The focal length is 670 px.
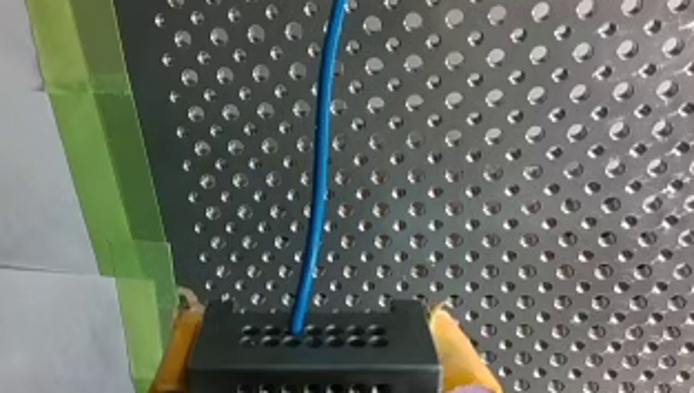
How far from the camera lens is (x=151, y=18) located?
0.352 metres

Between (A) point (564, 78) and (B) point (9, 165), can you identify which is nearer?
(A) point (564, 78)

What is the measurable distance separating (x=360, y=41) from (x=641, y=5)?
5.14 inches

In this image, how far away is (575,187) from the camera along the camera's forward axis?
1.191 ft

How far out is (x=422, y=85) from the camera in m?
0.350

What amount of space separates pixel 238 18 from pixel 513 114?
5.89 inches

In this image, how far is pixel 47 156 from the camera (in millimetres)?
390

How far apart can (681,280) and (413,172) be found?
15.8cm

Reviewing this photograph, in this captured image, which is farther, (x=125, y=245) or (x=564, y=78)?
(x=125, y=245)

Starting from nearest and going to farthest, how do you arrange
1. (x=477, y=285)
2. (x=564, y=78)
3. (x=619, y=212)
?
(x=564, y=78) < (x=619, y=212) < (x=477, y=285)

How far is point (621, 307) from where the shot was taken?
38.8 cm

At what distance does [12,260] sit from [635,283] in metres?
0.382

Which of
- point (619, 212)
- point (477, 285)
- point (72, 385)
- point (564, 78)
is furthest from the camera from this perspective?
point (72, 385)

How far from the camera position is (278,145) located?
0.371m

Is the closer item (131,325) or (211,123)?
(211,123)

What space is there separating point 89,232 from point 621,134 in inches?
12.15

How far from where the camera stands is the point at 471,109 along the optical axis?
35.3 cm

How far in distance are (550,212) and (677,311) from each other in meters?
0.095

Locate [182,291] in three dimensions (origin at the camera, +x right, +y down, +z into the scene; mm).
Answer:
(-104, 60, 415)

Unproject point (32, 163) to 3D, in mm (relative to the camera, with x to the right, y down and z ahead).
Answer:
(-189, -20, 393)

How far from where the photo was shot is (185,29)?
0.352m

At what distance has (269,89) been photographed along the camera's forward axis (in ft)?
1.181

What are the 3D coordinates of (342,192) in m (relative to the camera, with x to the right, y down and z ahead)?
(-0.003, -0.002, 0.377)
